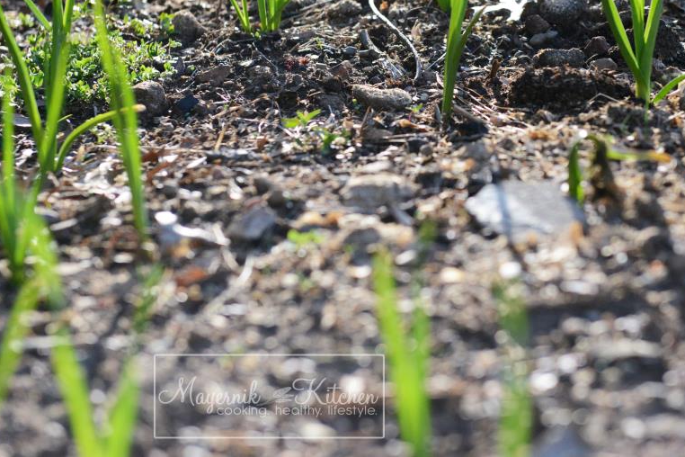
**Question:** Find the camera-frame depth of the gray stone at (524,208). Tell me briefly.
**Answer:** I'd estimate 734 mm.

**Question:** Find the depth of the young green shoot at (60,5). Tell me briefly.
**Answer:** I'd estimate 754 mm.

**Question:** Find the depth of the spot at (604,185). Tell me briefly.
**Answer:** I'd estimate 742 mm.

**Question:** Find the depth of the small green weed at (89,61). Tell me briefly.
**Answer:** I'd estimate 903 mm.

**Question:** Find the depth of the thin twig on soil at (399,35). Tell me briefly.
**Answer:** I'd estimate 959 mm.

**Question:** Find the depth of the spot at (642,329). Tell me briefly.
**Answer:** I'd estimate 654 mm.

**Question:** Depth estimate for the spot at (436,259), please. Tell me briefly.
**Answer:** I'd say 707 mm.

